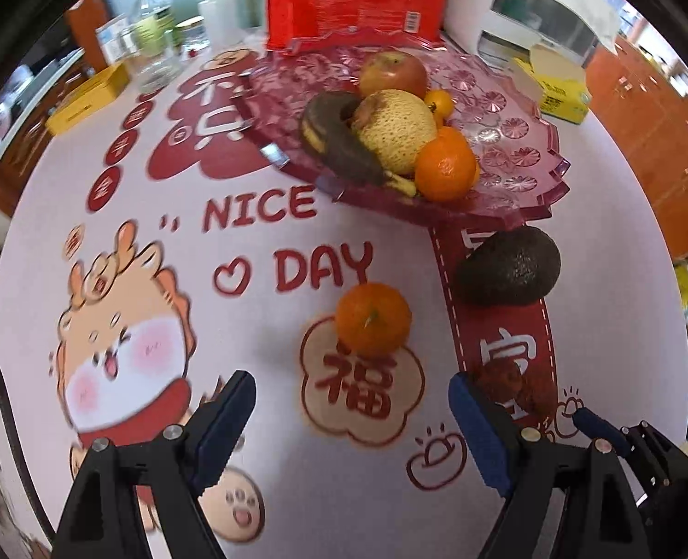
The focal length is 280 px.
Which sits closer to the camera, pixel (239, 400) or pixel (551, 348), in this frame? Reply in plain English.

Pixel (239, 400) is nearer the lens.

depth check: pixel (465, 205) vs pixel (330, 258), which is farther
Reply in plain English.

Pixel (330, 258) is farther.

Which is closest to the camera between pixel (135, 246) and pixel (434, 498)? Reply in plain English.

Pixel (434, 498) is nearer the lens.

